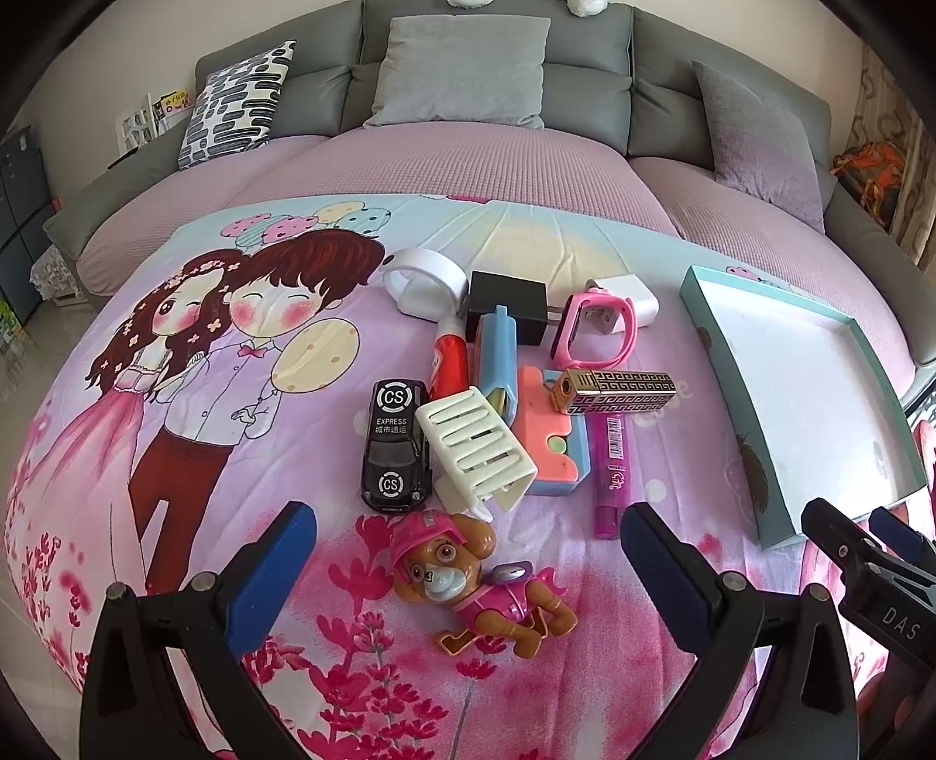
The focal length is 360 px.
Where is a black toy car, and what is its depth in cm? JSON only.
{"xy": [395, 473], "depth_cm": 16.1}
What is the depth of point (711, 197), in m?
0.470
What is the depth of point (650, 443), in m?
0.191
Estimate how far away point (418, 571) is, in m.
0.128
